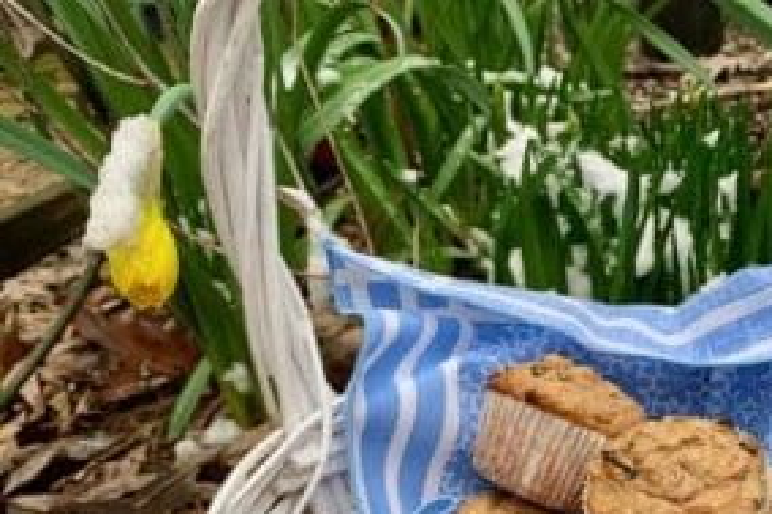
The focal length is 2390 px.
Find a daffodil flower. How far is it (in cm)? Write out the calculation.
Pixel: (134, 216)
Edge pixels: (126, 118), (142, 308)
Size in pixels = √((142 - 126)² + (308 - 118)²) = 191 px
Actual size ≈ 6.2 cm
Distance from the camera = focal length · actual size / size in pixels = 2390 · 6.2 / 191 = 77.6 cm
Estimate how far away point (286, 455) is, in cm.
83.1
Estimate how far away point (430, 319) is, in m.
0.886
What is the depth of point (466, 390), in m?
0.887
